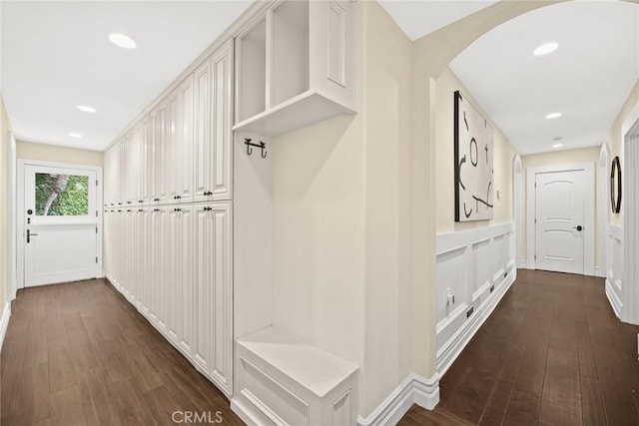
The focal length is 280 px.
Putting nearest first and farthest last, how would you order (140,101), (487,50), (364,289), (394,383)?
1. (364,289)
2. (394,383)
3. (487,50)
4. (140,101)

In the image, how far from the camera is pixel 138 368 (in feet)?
7.22

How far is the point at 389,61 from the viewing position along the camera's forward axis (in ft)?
5.44

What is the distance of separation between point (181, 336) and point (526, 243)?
21.8 ft

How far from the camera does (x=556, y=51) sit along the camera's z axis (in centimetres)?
220

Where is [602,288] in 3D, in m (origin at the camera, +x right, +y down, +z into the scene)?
(4.37, 1.17, 4.38)

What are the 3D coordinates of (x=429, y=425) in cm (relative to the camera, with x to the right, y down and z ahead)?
(64, 123, 164)

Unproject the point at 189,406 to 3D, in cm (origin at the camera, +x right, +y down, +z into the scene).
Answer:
(-82, 122, 179)

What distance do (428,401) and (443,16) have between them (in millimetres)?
2328

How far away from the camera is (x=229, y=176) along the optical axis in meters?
1.78

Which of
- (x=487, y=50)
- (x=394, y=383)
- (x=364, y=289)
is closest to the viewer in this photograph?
(x=364, y=289)

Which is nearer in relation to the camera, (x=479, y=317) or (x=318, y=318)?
(x=318, y=318)

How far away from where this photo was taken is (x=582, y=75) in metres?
2.59

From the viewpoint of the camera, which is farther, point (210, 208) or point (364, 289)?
point (210, 208)

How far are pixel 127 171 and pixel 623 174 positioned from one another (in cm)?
590

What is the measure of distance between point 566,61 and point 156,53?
326 centimetres

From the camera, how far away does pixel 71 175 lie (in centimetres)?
487

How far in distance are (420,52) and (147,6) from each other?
1.67 meters

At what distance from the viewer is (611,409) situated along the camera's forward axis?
1.75 meters

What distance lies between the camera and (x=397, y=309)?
1.73m

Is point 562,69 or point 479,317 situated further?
point 479,317

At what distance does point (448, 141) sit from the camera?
7.79ft

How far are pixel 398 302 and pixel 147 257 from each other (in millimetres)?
2566
